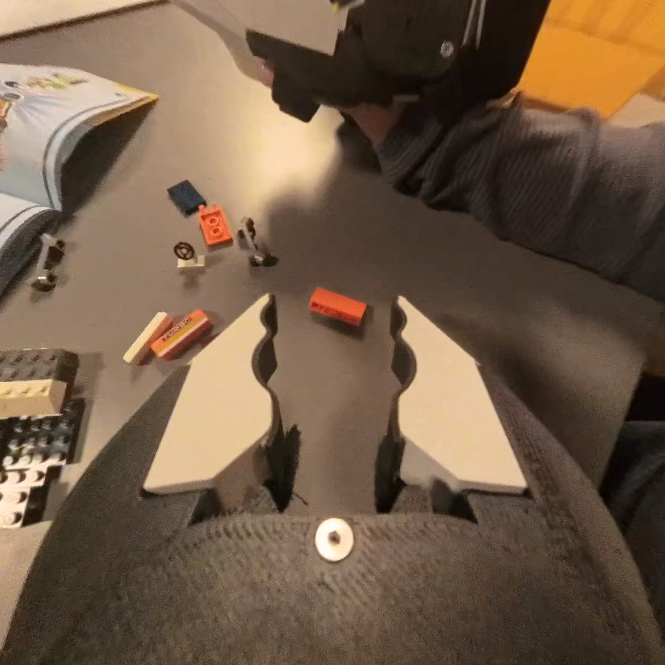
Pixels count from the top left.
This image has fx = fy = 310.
**How far is the spot at pixel (28, 466) beyond the spot at pixel (466, 403) as seen from the camera?**
7.3 centimetres.

**Give me the depth of the spot at pixel (417, 251).**
20.6 centimetres.

**The spot at pixel (487, 235) is how far from the camera?**
21.3 centimetres.

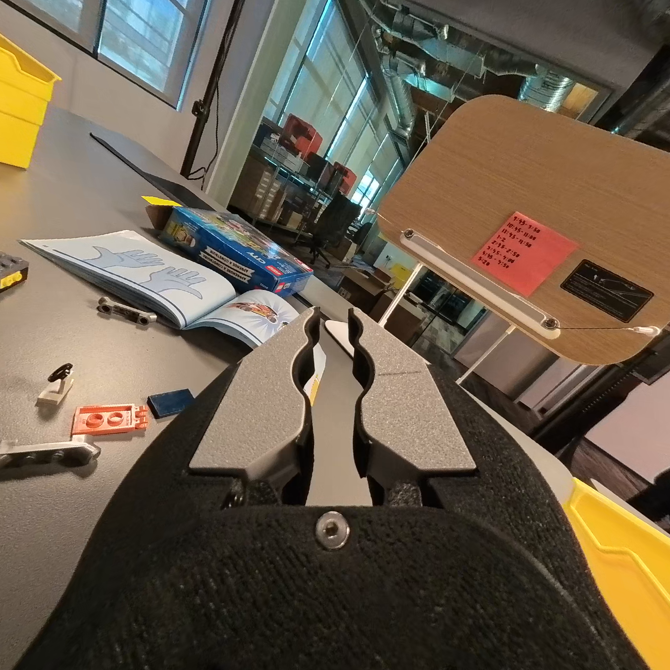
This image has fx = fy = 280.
**How far is the spot at pixel (660, 500) beyond the spot at pixel (189, 335) as seen from the camera?**
139.5 centimetres.

**Give me the depth of the spot at pixel (669, 267).**
28.5 centimetres.

**The spot at pixel (389, 480) is how far from the camera?**
7.1 centimetres.

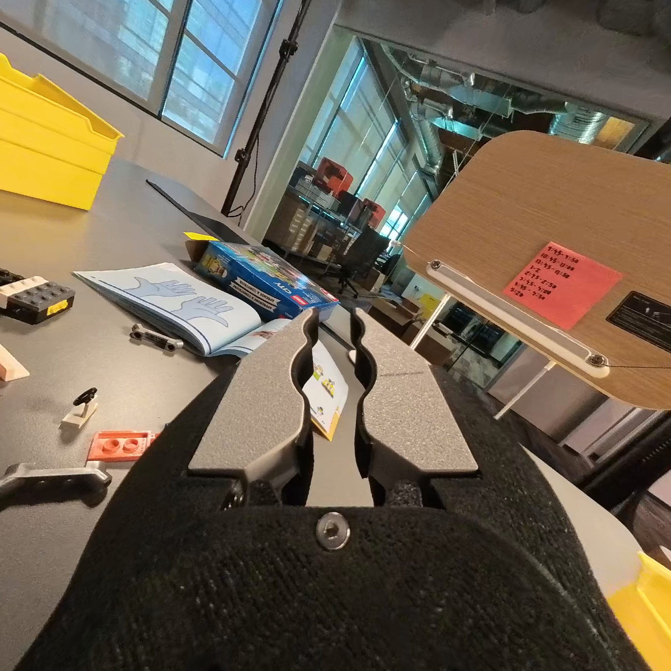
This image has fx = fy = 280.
**How far is the spot at pixel (591, 551) beyond the spot at pixel (101, 339) as seen from the camera?**
10.9 centimetres.

**Give me the depth of the spot at pixel (503, 172).**
37.4 centimetres.

**The spot at pixel (528, 300) is how far from the camera?**
32.1 centimetres.

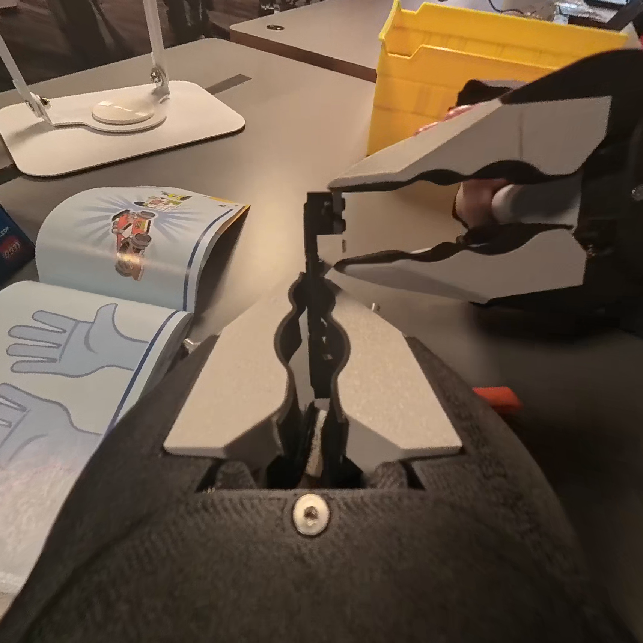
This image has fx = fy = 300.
**How far is the spot at pixel (148, 235) beyond the spot at pixel (544, 133) as seen from the camera?**
8.1 centimetres.

**Give me the depth of the spot at pixel (31, 296).**
16.9 centimetres.

**The spot at pixel (528, 363) is how far from the camera?**
20.0 centimetres.

